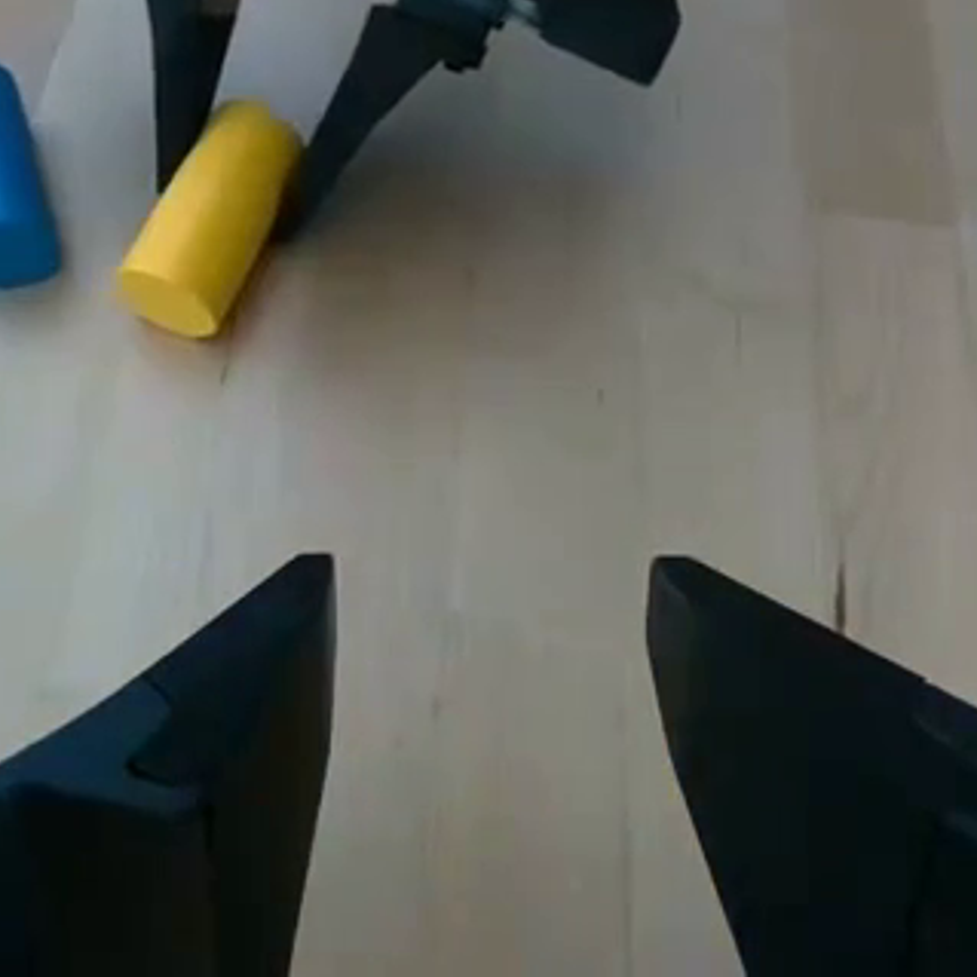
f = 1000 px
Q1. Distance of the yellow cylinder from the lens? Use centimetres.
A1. 26cm

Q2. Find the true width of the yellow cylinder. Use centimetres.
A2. 3cm

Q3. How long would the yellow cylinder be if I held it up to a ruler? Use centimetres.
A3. 7cm

